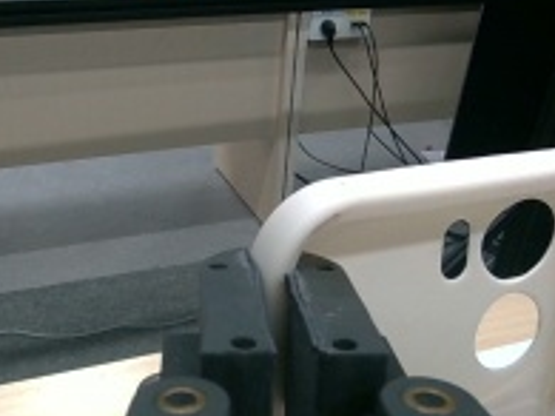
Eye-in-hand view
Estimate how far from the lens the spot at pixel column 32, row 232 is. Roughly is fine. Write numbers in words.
One hundred ninety-one centimetres.
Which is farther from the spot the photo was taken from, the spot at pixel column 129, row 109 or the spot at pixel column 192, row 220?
The spot at pixel column 192, row 220.
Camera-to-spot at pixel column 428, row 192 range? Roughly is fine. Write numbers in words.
Eleven centimetres.
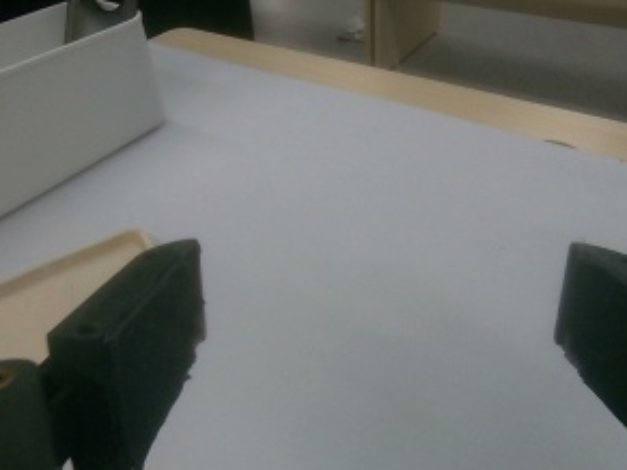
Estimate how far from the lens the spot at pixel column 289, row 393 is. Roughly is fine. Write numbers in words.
Twenty-three centimetres.
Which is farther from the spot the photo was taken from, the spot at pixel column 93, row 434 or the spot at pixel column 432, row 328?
The spot at pixel column 432, row 328.
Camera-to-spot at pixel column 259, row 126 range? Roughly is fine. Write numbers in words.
Forty-two centimetres.
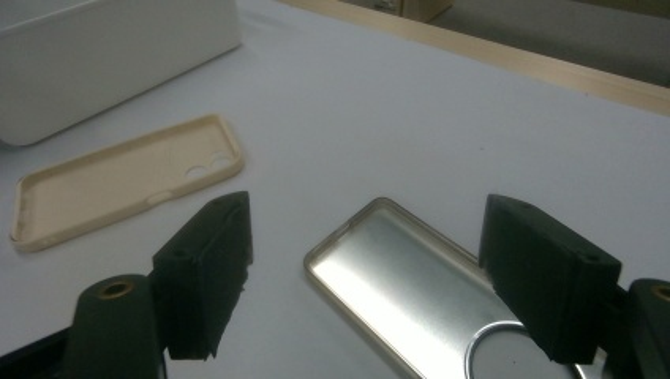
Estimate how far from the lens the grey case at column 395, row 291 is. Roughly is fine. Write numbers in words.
Twenty-one centimetres.
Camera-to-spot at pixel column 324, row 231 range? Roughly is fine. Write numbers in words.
Twenty-four centimetres.
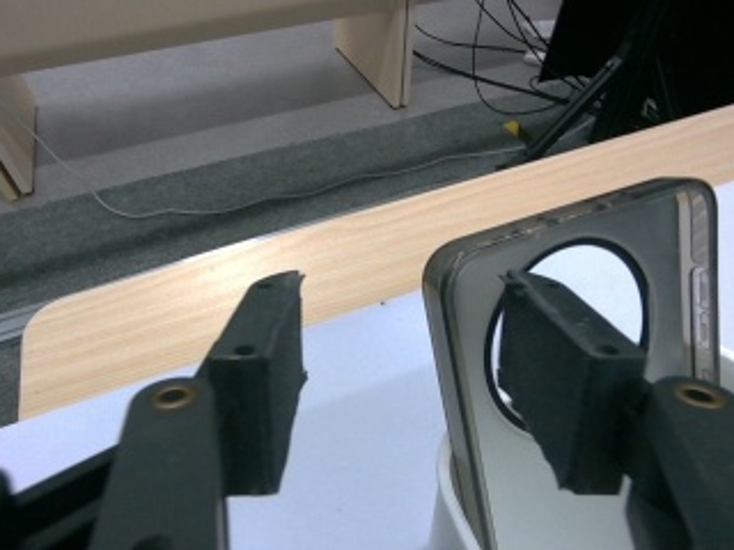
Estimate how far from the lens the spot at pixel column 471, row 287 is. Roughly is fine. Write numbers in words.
Eleven centimetres.
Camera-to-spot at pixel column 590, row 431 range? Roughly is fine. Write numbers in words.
Seven centimetres.
